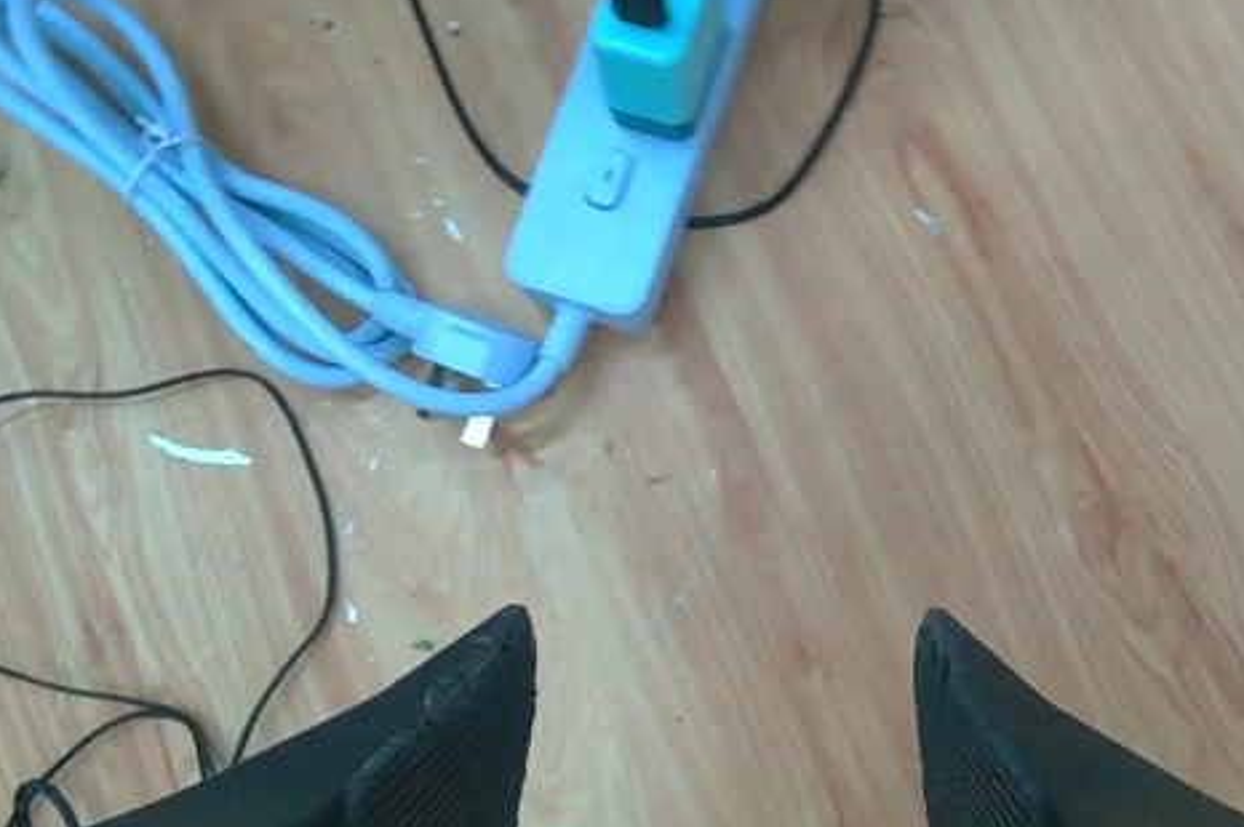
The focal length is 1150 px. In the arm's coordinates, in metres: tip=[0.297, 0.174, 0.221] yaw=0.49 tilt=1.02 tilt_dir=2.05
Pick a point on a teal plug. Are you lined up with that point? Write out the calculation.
Teal plug: at (658, 62)
Spot straight below the gripper: (741, 650)
Gap right in the picture ≈ -0.021 m
Gap up in the picture ≈ 0.150 m
Picture right, in the arm's axes = (cos(yaw), sin(yaw)) = (cos(0.49), sin(0.49)) = (0.882, 0.471)
Picture up, in the arm's axes = (-sin(yaw), cos(yaw)) = (-0.471, 0.882)
Move = gap right · picture right + gap up · picture up = -0.021 · (0.882, 0.471) + 0.150 · (-0.471, 0.882) = (-0.089, 0.122) m
New position = tip + move = (0.297, 0.174) + (-0.089, 0.122) = (0.208, 0.296) m
Distance to move = √((-0.089)² + 0.122²) = 0.151 m
Lined up (within 0.02 m)? 0.151 ≥ 0.02, so no
